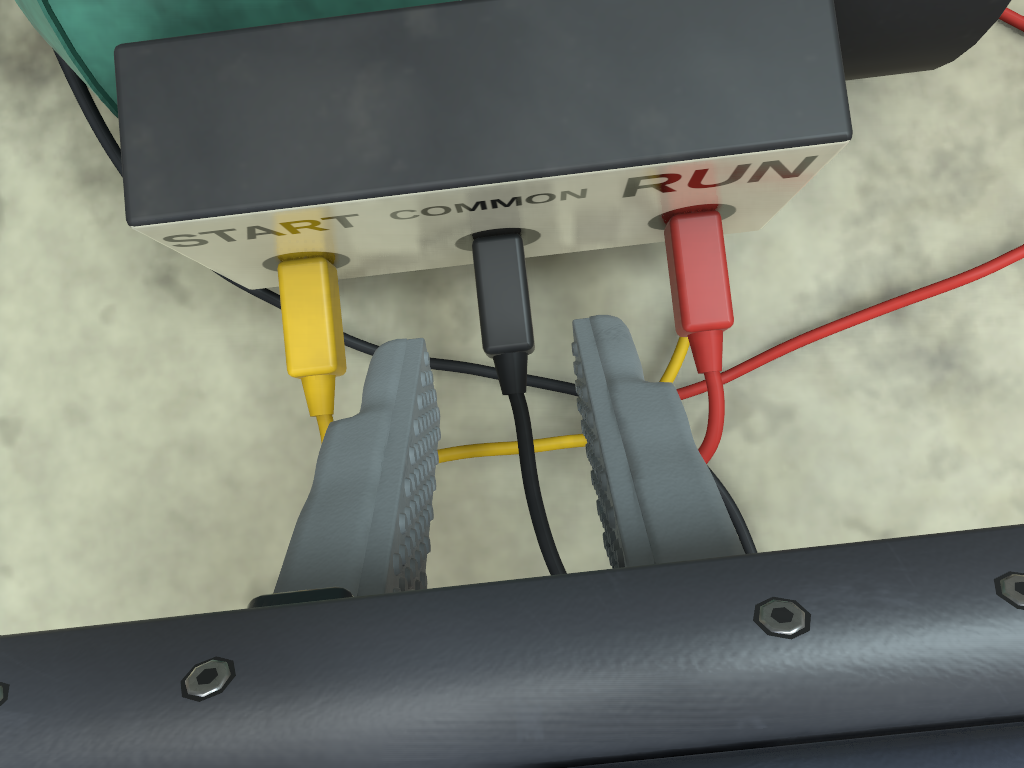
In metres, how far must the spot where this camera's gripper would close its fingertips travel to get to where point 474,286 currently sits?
0.124

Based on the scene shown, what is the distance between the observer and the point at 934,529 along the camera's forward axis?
0.271 meters

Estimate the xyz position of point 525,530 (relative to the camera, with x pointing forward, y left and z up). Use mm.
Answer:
(276, -5, -50)

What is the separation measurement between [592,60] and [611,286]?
12.3 cm

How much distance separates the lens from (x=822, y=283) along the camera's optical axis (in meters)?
0.278

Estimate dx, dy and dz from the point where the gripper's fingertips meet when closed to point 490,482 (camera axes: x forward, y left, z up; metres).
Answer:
(0.114, 0.006, -0.037)

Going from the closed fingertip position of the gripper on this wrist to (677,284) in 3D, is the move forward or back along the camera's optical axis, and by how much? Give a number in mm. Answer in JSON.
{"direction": "forward", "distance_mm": 36}

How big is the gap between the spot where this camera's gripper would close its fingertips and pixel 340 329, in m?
0.064

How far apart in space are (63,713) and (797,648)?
63 millimetres

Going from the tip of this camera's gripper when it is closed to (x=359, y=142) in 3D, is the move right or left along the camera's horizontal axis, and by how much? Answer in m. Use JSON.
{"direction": "left", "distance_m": 0.030}

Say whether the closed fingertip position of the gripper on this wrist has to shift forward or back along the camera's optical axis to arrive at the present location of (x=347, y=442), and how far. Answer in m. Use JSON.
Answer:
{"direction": "back", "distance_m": 0.038}

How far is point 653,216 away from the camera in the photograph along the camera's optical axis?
20.1cm

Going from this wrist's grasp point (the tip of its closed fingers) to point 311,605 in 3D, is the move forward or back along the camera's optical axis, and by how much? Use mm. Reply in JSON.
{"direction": "back", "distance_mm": 86}

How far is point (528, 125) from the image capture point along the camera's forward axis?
16.3 centimetres

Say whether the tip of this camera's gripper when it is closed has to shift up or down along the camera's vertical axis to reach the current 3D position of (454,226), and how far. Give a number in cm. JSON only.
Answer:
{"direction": "up", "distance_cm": 3.5}

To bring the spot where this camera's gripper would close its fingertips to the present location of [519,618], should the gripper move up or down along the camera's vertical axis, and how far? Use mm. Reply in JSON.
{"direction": "down", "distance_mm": 24}

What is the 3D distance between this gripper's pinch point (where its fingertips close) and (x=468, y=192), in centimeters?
3.8

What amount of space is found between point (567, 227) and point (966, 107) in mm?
174

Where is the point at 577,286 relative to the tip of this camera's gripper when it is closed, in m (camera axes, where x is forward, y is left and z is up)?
(0.118, -0.025, 0.031)

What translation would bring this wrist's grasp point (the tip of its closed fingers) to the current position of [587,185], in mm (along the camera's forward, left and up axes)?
(7, -18, 39)
